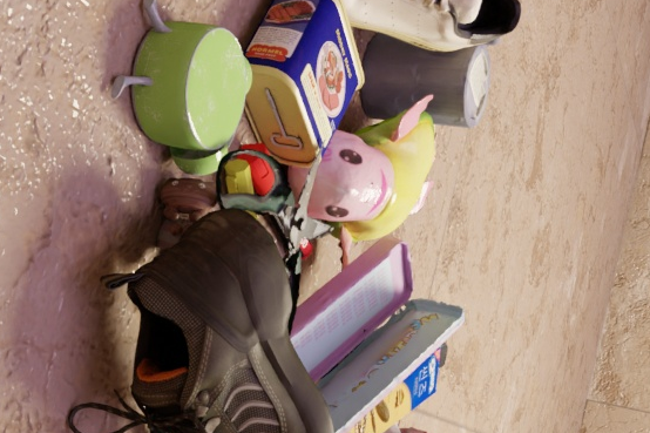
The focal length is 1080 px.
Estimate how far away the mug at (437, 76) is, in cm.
104.2
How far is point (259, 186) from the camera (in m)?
0.871
